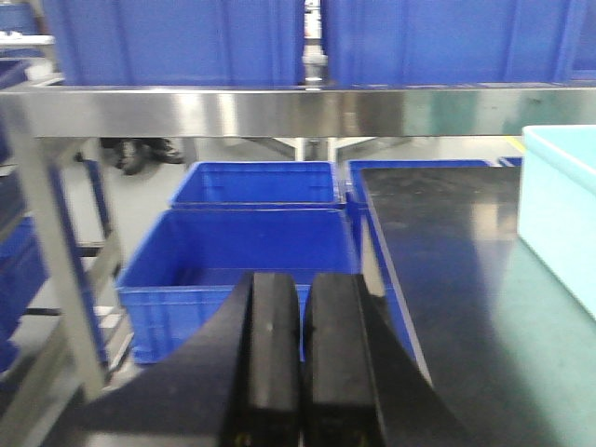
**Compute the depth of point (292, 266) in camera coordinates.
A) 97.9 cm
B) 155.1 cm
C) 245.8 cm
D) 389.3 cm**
A

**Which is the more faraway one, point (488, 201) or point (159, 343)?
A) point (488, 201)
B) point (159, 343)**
B

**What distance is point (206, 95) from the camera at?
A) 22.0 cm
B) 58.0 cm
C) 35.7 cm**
B

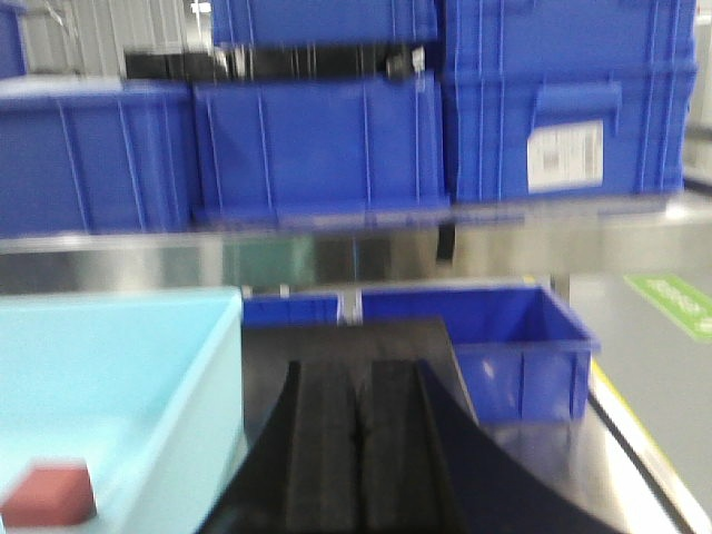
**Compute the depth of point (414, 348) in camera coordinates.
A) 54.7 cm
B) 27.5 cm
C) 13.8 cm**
A

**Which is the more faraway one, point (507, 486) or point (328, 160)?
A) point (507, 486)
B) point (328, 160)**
B

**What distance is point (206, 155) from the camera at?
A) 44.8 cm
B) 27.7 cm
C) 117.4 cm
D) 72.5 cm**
D

